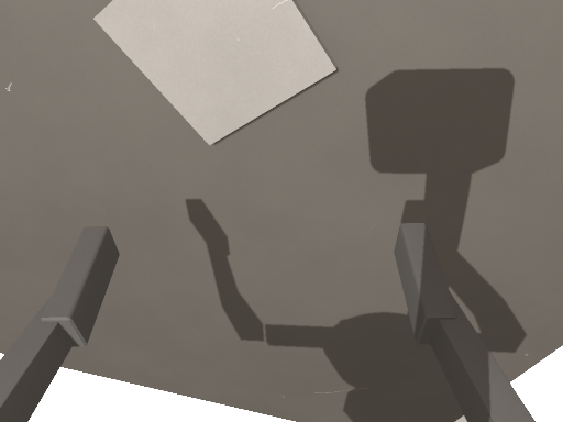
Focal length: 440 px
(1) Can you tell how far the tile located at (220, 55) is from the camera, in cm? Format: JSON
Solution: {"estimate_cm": 13.9}
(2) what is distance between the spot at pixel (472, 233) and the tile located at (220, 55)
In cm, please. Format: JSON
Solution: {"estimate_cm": 12.2}
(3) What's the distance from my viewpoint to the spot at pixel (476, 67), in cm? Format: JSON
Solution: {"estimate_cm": 13.6}
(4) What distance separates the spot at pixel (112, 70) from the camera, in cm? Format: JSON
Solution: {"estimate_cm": 15.1}
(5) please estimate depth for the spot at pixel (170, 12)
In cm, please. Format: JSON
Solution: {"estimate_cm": 13.1}
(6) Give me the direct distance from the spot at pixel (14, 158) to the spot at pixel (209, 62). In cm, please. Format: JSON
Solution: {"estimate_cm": 10.1}
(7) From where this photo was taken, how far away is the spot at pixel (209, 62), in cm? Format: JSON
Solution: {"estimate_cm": 14.1}
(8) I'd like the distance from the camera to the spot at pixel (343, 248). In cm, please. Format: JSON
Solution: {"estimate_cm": 19.7}
